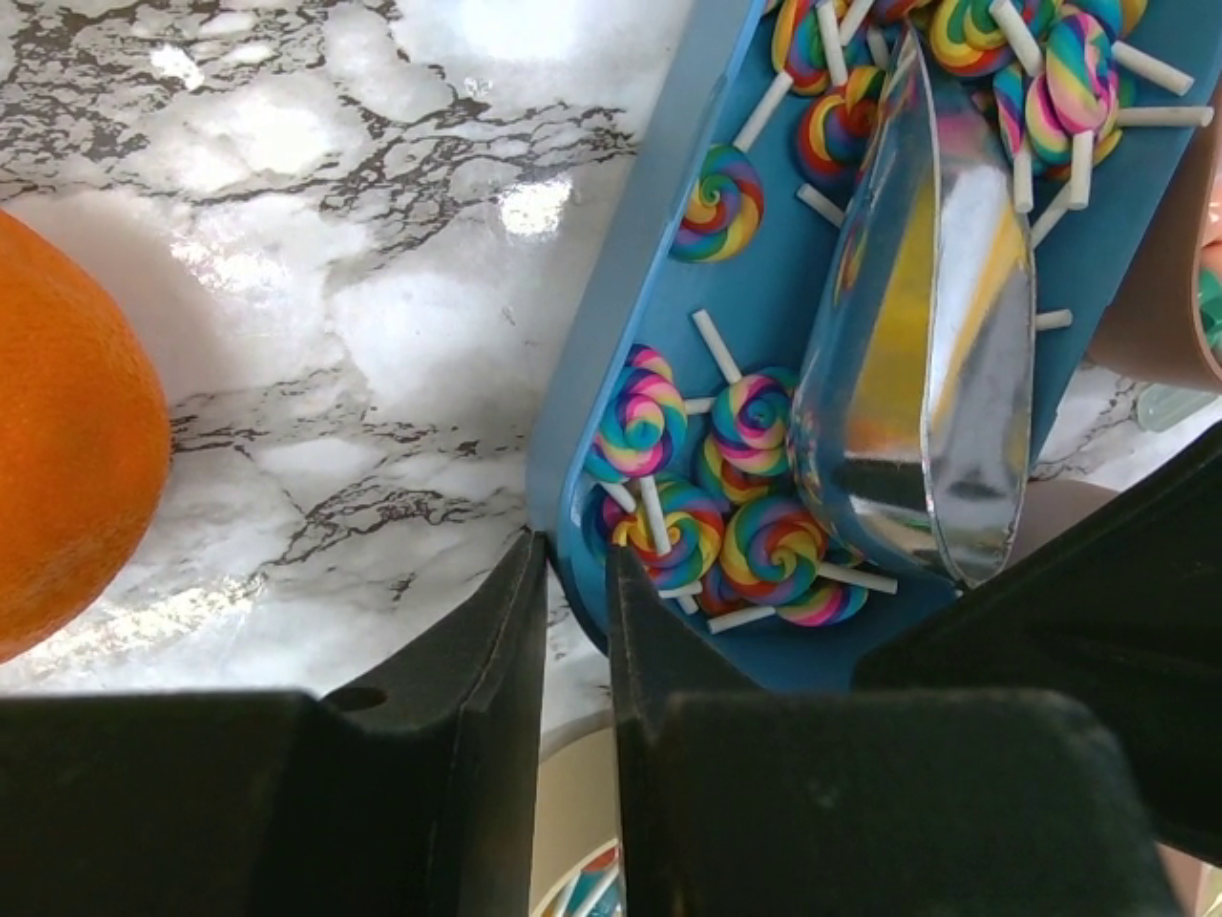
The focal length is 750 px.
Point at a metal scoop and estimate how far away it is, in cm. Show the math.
Location: (917, 325)
Edge pixels: (886, 569), (971, 107)
Span in the image = sqrt((971 - 886)**2 + (569 - 107)**2) = 470 px
Real span ~ 9.2 cm
Distance = focal length * real span / span in the image = 750 * 9.2 / 470 = 14.7 cm
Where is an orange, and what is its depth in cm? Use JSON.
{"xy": [58, 442], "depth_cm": 9.7}
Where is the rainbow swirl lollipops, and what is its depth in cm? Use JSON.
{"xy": [736, 537], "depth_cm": 17.0}
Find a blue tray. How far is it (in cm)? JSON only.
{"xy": [615, 325], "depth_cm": 13.8}
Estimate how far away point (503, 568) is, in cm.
12.6
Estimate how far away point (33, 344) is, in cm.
9.5
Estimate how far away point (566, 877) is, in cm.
15.4
